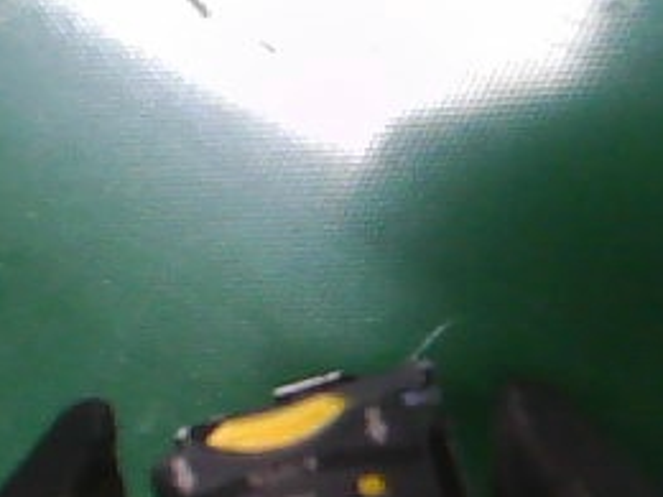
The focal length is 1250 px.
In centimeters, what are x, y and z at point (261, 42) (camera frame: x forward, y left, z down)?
(17.6, 1.0, -2.9)

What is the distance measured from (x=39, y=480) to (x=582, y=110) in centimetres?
10.0

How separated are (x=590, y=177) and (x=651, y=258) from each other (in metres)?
0.014

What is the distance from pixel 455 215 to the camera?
175 mm

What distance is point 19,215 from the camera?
18.3 cm

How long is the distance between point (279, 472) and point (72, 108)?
8.8 cm

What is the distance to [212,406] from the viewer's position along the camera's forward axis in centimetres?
18.2

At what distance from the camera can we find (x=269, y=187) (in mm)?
178

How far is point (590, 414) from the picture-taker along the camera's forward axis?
17.5 centimetres

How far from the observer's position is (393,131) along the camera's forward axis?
0.574 feet

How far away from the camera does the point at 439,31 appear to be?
173 mm

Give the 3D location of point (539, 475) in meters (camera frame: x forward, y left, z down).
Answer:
(0.097, -0.016, 0.017)

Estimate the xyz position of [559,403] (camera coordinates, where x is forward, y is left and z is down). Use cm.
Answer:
(10.9, -1.9, 1.3)

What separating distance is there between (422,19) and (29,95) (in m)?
0.058

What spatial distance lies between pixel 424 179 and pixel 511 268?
17 mm

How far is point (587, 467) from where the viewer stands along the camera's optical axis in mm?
97

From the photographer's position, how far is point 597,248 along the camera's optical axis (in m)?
0.173
